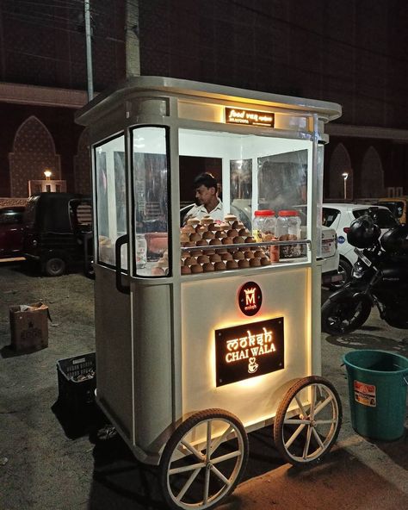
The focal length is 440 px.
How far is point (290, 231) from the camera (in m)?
3.526
